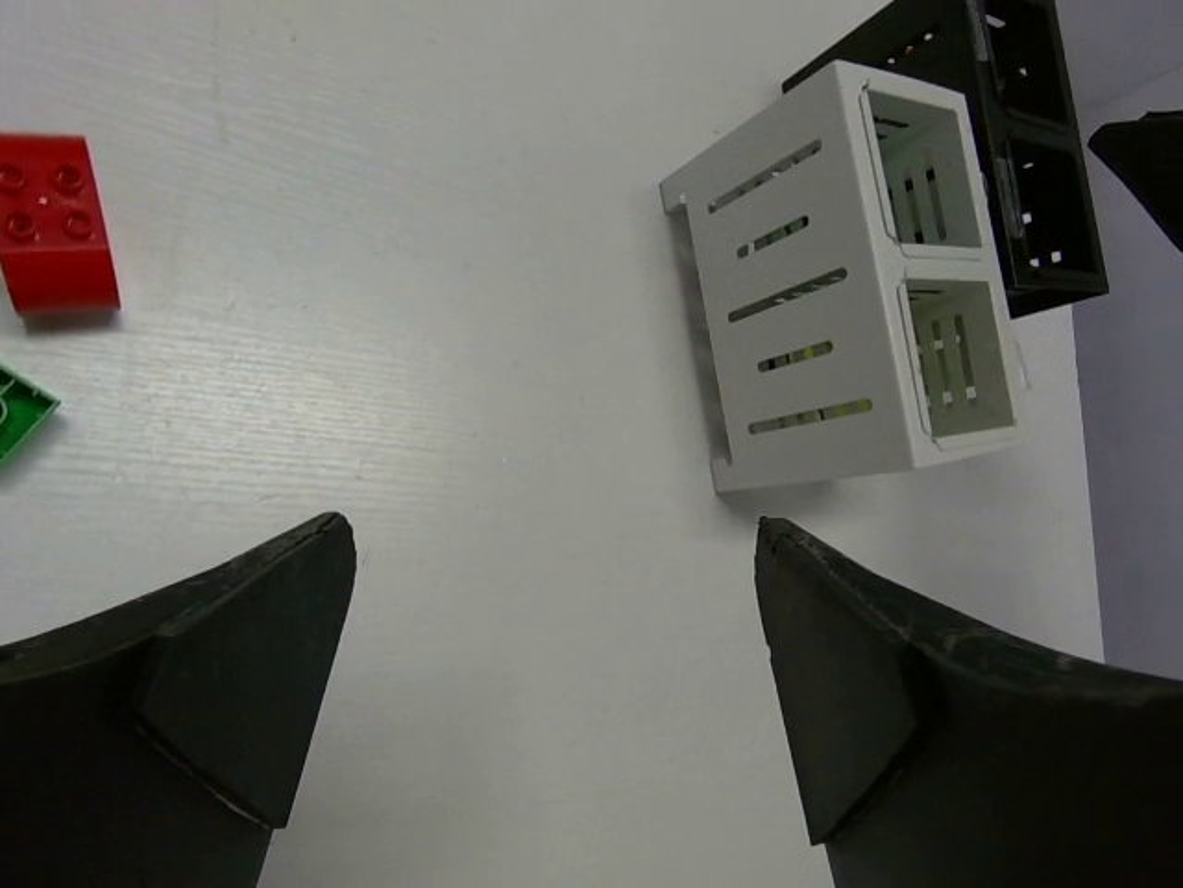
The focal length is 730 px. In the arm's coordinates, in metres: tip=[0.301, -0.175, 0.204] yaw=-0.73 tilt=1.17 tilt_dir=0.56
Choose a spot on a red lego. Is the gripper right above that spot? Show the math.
Red lego: at (56, 254)
Going straight down, the gripper lands at: (323, 565)
Offset right in the picture ≈ -0.104 m
Offset up in the picture ≈ 0.099 m
Picture right, in the arm's axes = (cos(yaw), sin(yaw)) = (cos(-0.73), sin(-0.73)) = (0.745, -0.667)
Picture up, in the arm's axes = (-sin(yaw), cos(yaw)) = (0.667, 0.745)
Move = offset right × picture right + offset up × picture up = -0.104 × (0.745, -0.667) + 0.099 × (0.667, 0.745) = (-0.011, 0.143) m
New position = tip + move = (0.301, -0.175) + (-0.011, 0.143) = (0.290, -0.032) m
Distance to move = √((-0.011)² + 0.143²) = 0.143 m
Lined up (within 0.02 m)? 0.143 ≥ 0.02, so no
